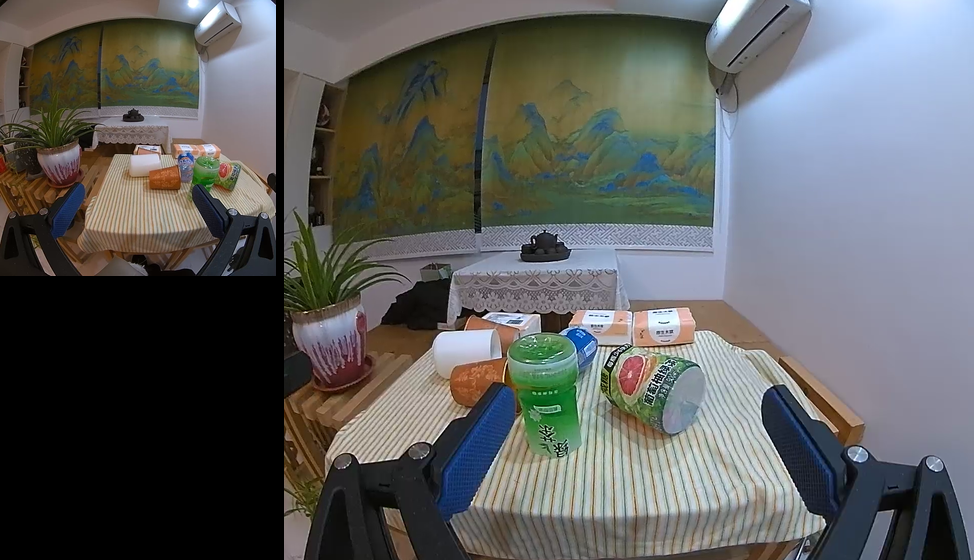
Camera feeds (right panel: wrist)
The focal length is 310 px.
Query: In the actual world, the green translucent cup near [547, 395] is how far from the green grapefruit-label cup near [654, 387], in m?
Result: My estimate is 0.107 m.
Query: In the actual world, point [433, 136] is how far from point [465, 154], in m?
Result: My estimate is 0.325 m.
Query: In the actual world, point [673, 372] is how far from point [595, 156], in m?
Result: My estimate is 1.737 m.
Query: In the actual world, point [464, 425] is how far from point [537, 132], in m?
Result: My estimate is 1.988 m.
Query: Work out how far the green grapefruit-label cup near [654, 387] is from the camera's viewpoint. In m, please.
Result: Its depth is about 0.301 m.
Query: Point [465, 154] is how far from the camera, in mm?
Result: Estimated at 1707 mm.
